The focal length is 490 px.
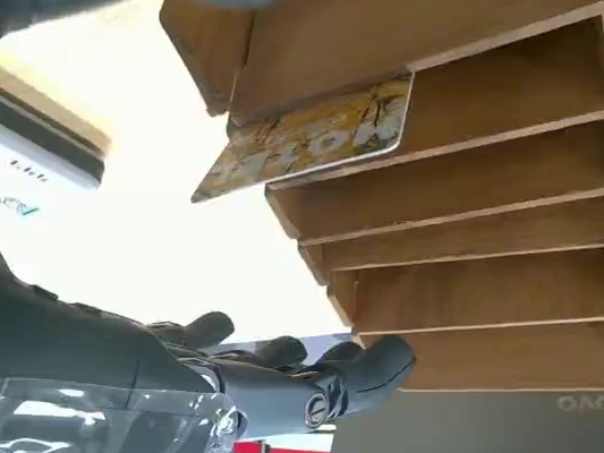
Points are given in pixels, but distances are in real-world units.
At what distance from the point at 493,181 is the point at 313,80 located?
0.063 m

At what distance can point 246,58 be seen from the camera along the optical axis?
161 mm

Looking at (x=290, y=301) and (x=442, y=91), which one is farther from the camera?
(x=290, y=301)

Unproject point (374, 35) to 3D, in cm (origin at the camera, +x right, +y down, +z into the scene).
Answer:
(2.0, -5.2, 13.4)

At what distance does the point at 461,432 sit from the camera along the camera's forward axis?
0.318m

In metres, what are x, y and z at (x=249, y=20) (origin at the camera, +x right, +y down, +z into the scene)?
(-0.018, -0.069, 0.165)

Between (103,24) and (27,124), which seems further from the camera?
(27,124)

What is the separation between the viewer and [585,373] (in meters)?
0.183

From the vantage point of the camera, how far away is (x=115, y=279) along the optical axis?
1.749 ft

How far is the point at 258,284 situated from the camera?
0.531 meters

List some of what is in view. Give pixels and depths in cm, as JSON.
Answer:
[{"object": "yellow patterned card", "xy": [313, 136], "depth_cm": 11.9}]

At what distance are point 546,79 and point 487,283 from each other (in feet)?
0.272

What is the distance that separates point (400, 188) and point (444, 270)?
5.0cm

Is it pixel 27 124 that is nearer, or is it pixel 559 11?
pixel 559 11

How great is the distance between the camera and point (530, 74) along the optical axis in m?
0.133

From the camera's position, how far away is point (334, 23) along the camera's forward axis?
144 mm

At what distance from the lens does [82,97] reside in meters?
0.269

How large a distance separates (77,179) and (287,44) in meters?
0.195
